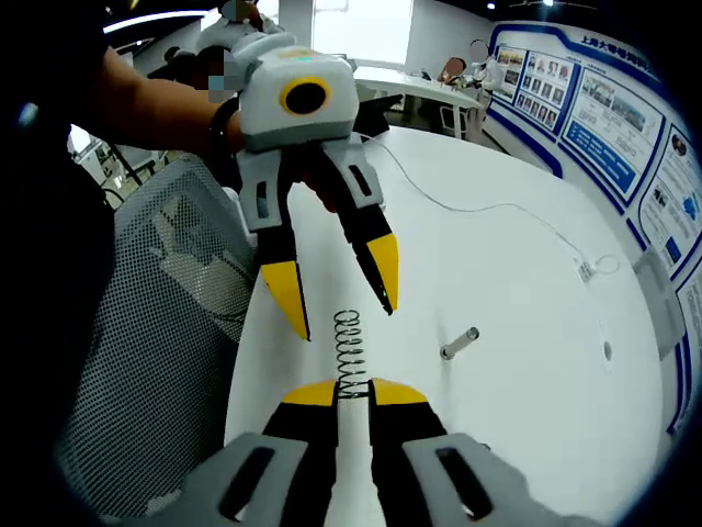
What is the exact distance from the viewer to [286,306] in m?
0.13

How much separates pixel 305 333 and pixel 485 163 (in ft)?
2.12

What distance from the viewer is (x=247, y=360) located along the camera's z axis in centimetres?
20.2

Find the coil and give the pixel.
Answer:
(349, 351)

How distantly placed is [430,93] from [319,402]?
216.5 cm

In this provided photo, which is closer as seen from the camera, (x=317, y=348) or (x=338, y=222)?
(x=317, y=348)

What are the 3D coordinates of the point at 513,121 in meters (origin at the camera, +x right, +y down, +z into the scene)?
(2.322, -2.198, 2.243)

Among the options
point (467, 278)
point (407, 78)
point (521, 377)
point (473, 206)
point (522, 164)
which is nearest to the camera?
point (521, 377)

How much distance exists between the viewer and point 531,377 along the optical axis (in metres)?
0.20

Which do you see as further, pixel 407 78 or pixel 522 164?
pixel 407 78

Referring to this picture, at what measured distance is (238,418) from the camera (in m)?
0.17

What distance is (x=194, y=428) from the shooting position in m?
0.15

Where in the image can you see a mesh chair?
[166, 331]

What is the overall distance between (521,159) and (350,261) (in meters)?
3.41

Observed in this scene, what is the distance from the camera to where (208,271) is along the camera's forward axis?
0.22 metres

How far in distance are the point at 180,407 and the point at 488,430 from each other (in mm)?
312

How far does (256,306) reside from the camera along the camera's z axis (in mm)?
239

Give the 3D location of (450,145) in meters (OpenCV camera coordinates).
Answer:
(0.275, -0.364, 0.557)

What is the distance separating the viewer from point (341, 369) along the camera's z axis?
207 mm
